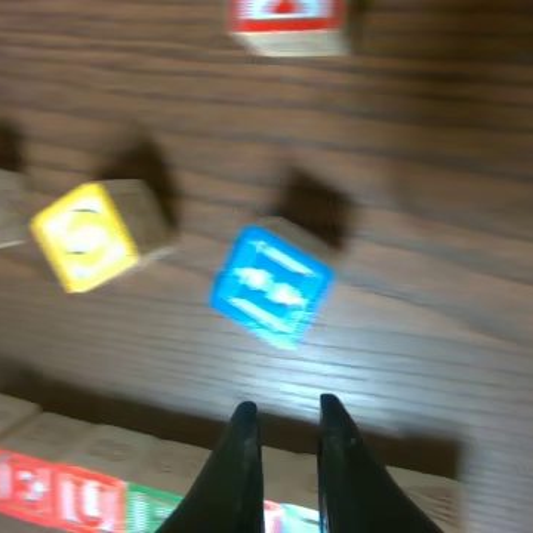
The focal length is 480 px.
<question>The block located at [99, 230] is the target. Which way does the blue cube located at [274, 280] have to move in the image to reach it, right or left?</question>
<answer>left</answer>
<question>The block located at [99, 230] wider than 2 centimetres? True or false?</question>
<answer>true</answer>
